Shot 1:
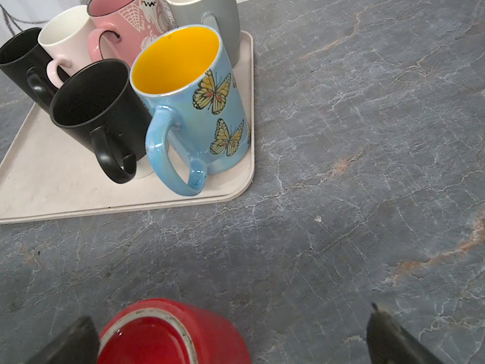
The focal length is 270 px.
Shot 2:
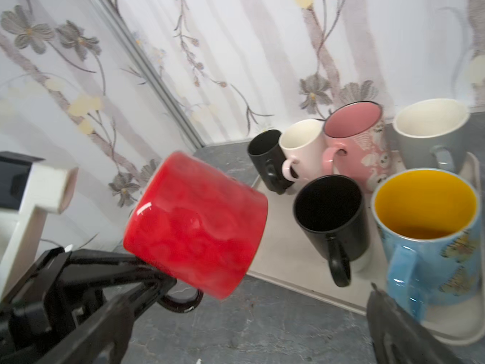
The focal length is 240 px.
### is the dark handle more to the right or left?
Right

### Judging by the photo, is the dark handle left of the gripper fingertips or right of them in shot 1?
Left

